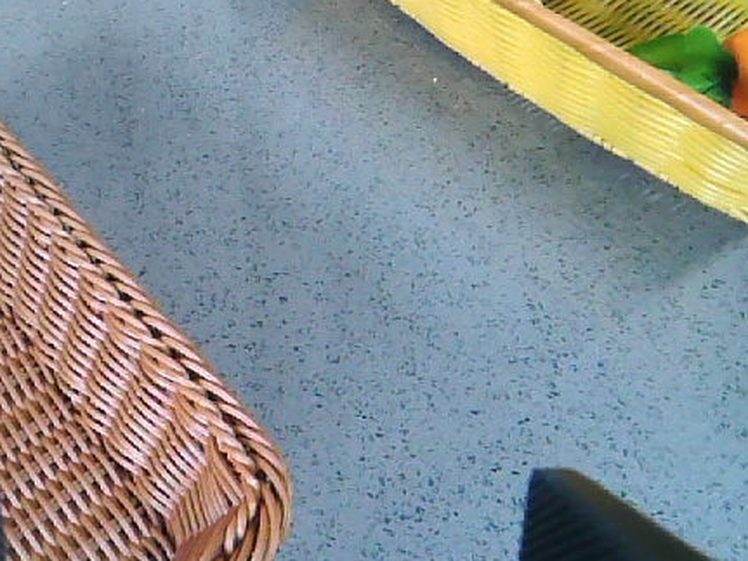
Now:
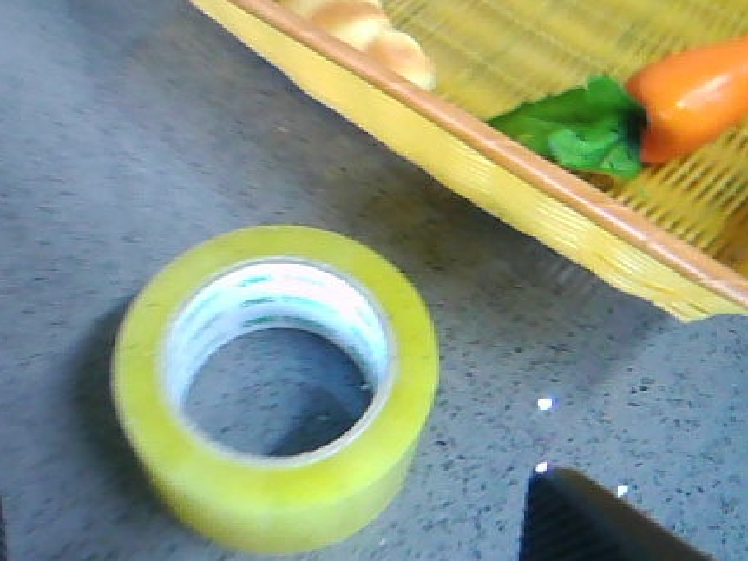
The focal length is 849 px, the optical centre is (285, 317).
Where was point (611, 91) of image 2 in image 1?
[709, 41]
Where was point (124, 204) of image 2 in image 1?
[279, 111]
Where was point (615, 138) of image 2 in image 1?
[709, 85]
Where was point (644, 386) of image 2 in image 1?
[715, 285]
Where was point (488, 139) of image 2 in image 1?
[597, 44]
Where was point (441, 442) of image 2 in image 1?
[531, 306]
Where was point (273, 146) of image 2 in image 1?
[408, 81]
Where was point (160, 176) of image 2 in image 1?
[311, 94]
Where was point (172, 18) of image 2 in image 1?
out of view
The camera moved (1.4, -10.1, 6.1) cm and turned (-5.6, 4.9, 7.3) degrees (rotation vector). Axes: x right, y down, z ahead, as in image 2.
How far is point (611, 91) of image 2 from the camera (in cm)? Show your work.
Same point in image 1: (709, 41)
Lens distortion: small
With the camera's turn undone = (709, 41) rotated by (5.6, -4.9, -7.3) degrees = (593, -90)
Disparity in y = -90 - 91 = -181 px
Pixels from centre = -90 - 317 = -407 px
Depth = (focal length · move down - pixels from centre · move ahead) / disparity = (849 · (-10.1) - (-407) · 6.1) / (-181) = (-8574.9 - (-2482.7)) / (-181) = -6092.2 / (-181) = 33.7 cm
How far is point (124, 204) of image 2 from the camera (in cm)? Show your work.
Same point in image 1: (279, 111)
Lens distortion: small
With the camera's turn undone = (279, 111) rotated by (5.6, -4.9, -7.3) degrees = (173, 27)
Disparity in y = 27 - 204 = -177 px
Pixels from centre = 27 - 317 = -290 px
Depth = (focal length · move down - pixels from centre · move ahead) / disparity = (849 · (-10.1) - (-290) · 6.1) / (-177) = (-8574.9 - (-1769)) / (-177) = -6805.9 / (-177) = 38.5 cm
